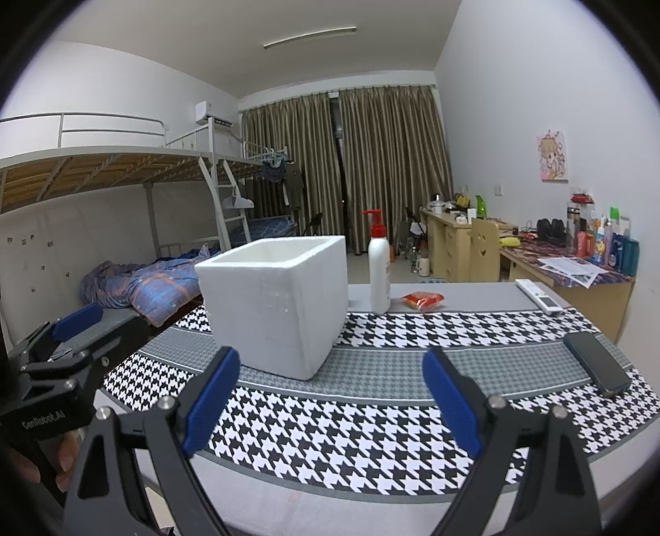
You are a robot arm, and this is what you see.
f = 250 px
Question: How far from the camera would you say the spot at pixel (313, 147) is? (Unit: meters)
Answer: 3.62m

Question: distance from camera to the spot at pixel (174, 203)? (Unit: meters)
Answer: 2.52m

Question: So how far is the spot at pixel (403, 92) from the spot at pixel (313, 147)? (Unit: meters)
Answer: 1.74m

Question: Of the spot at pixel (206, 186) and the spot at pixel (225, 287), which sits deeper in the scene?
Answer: The spot at pixel (206, 186)

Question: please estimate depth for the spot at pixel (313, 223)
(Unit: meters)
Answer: 3.02m

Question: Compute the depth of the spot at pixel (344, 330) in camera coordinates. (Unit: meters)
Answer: 0.44m

